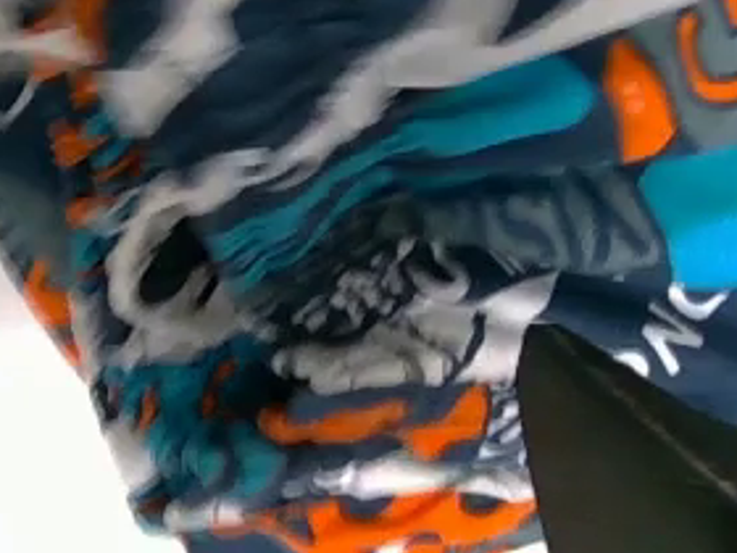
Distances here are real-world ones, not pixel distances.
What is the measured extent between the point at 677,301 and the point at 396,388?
52 mm

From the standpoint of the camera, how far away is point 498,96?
0.474 feet

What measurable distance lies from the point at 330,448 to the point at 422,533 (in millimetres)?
47

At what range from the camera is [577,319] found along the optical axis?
0.185m

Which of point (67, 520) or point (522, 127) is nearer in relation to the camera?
point (522, 127)

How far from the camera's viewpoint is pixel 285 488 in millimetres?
186

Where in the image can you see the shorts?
(448, 88)

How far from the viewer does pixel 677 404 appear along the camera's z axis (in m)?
0.112

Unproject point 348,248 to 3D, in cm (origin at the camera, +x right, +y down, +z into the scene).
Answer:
(-0.4, -0.5, 17.3)

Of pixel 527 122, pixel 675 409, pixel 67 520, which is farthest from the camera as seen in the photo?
pixel 67 520

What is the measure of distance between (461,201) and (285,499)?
0.065 m

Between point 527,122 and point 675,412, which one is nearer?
point 675,412

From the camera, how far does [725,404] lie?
204 mm

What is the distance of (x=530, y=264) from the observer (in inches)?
6.86

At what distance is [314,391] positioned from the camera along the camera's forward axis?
18.0cm

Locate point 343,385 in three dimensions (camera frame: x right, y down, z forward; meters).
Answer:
(-0.005, 0.019, 0.179)

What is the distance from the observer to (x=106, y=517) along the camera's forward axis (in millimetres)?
280
